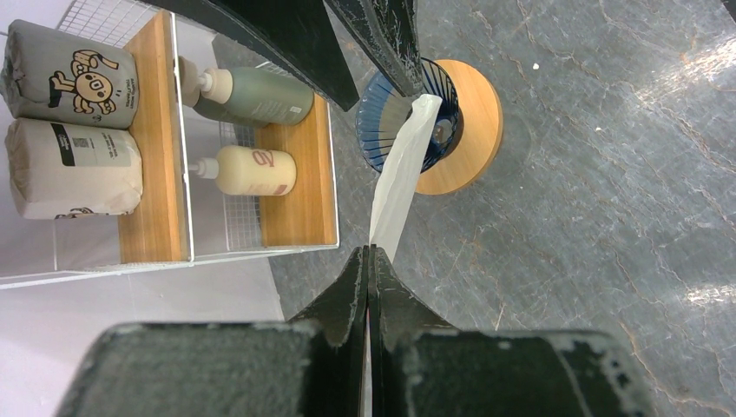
* **point x=297, y=28 distance from point x=515, y=22 (metres):** 0.37
* **point x=251, y=295 distance from point x=672, y=193 (metres):** 0.63
* **point x=297, y=28 depth from viewpoint (metres):** 0.15
* **Euclidean distance point x=679, y=108 to point x=40, y=65 (metres):** 0.64
* **point x=672, y=193 camera distance (metres):** 0.35
* **extra camera distance point x=320, y=124 compared to point x=515, y=22 (metres):** 0.18
* **more remote of point x=251, y=295 and point x=679, y=108:** point x=251, y=295
